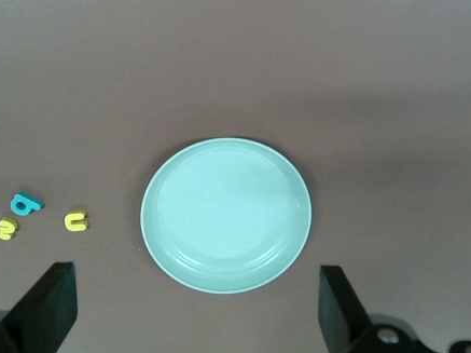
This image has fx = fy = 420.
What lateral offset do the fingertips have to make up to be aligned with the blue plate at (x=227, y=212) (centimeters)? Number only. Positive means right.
+1.3
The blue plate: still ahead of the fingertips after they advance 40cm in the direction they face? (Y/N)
N
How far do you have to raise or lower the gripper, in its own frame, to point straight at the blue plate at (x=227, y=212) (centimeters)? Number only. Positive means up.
-8.7
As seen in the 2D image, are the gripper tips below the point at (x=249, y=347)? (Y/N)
N
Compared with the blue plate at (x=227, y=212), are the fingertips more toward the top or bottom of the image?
bottom
